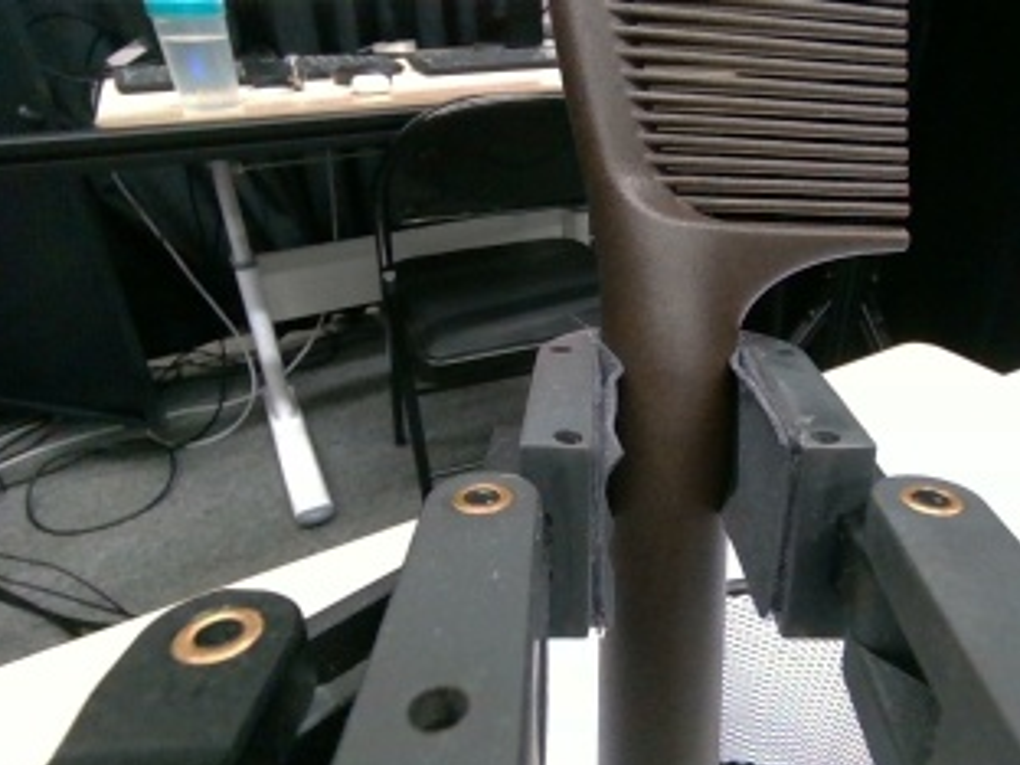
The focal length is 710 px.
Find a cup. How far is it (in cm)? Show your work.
Location: (201, 70)
Edges: (165, 58), (229, 46)
Size in pixels = √((229 − 165)² + (58 − 46)²) = 65 px
Actual size ≈ 7.9 cm
Distance from the camera = focal length × actual size / size in pixels = 710 × 7.9 / 65 = 86.3 cm
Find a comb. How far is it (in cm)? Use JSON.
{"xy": [737, 96], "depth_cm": 9.7}
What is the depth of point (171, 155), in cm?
78.2
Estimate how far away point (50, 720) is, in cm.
29.9
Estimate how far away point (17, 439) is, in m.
1.506
